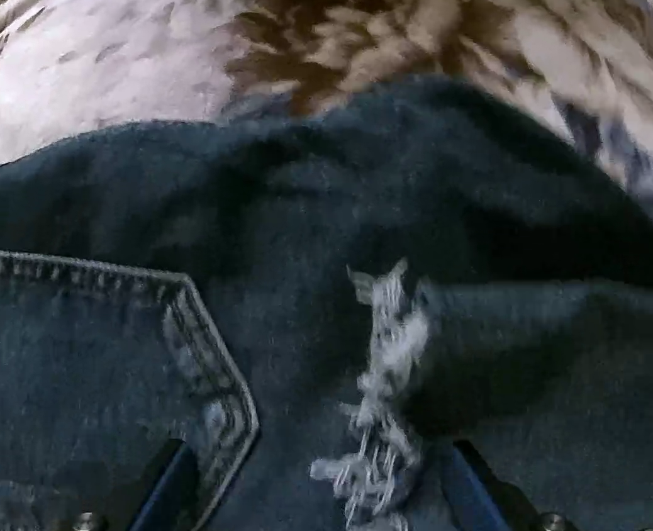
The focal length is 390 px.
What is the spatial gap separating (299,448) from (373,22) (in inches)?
6.61

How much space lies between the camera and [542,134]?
0.392 feet

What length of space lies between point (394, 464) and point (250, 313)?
0.186 ft

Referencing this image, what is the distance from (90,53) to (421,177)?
176 millimetres

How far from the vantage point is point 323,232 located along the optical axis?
0.109 metres

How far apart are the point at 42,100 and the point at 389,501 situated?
0.231 metres

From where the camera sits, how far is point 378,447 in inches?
3.61

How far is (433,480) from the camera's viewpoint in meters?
0.092

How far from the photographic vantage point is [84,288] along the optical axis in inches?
4.12

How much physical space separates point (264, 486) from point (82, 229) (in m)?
0.098

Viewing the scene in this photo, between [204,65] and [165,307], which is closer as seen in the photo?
[165,307]

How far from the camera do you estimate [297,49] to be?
141 mm

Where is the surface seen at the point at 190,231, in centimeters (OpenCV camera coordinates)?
(-4.0, -1.1, 10.9)

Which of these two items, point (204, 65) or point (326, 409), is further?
point (204, 65)

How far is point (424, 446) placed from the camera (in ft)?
0.313

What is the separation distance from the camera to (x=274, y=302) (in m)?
0.105

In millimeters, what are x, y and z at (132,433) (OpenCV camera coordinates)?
(-57, 47, 94)

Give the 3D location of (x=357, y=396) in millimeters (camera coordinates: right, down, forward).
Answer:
(8, 35, 99)

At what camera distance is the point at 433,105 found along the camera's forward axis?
120 millimetres

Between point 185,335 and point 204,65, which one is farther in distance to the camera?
point 204,65

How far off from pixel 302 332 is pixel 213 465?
4.5 cm
